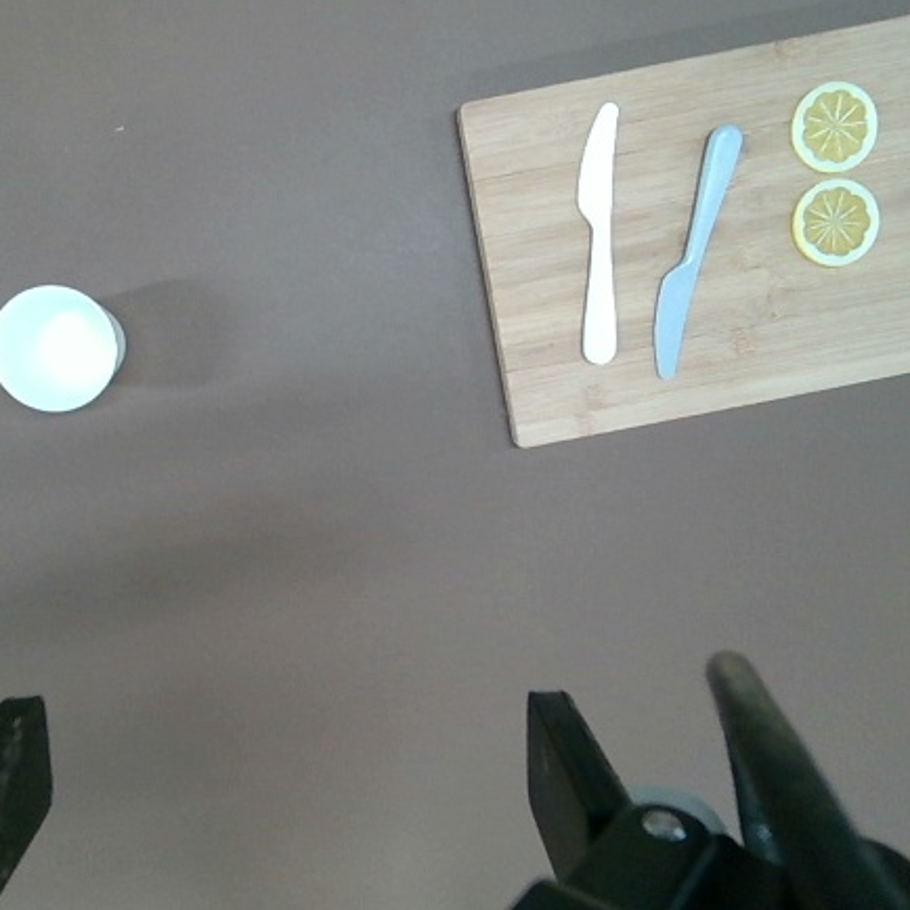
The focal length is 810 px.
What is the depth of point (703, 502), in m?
0.587
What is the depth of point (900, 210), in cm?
55.4
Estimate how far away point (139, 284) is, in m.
0.567
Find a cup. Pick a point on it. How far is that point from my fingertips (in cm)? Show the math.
Where the fingertips would meet: at (287, 705), depth: about 16.4 cm
Cup: at (57, 344), depth: about 52.4 cm
Ahead = object depth - fingertip depth = 52.4 - 16.4 = 36.0 cm
Right of the fingertips: about -17.2 cm
Down from the fingertips: about -10.2 cm
Total distance = sqrt(ahead^2 + right^2 + down^2) = sqrt(36.0^2 + (-17.2)^2 + (-10.2)^2) = 41.2 cm
